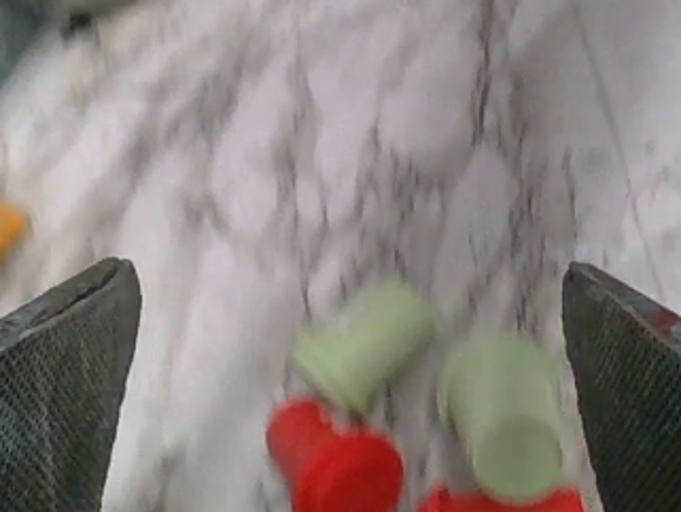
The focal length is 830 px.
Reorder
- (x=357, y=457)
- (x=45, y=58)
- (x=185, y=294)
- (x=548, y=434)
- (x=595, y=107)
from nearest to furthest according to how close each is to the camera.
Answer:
(x=548, y=434) < (x=357, y=457) < (x=595, y=107) < (x=185, y=294) < (x=45, y=58)

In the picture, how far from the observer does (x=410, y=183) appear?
330 millimetres

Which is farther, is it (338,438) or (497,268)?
(497,268)

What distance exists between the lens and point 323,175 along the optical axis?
359 mm

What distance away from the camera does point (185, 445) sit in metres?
0.323

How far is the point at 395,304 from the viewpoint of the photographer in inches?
10.76

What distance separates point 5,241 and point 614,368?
40.0 cm

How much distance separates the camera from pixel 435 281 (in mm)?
300

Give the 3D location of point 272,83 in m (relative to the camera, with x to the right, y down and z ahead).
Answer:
(-0.034, -0.086, 0.412)

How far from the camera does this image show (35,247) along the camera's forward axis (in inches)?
17.73

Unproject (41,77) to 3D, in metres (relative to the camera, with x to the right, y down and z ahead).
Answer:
(-0.201, -0.120, 0.553)

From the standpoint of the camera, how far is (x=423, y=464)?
267 millimetres

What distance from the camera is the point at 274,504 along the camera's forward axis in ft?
0.950

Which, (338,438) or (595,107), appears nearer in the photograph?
(338,438)

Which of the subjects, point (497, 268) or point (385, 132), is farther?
point (385, 132)

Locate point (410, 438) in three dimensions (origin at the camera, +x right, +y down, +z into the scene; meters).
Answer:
(0.023, 0.058, 0.274)

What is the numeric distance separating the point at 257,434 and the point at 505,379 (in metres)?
0.114

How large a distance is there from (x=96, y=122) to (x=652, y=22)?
316 mm

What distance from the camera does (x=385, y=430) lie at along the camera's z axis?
0.281 meters

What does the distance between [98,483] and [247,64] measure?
329 millimetres

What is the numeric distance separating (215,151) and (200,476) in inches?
6.45

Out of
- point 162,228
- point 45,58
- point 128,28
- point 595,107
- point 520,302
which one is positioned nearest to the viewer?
point 520,302

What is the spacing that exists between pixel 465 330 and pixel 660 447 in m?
0.182
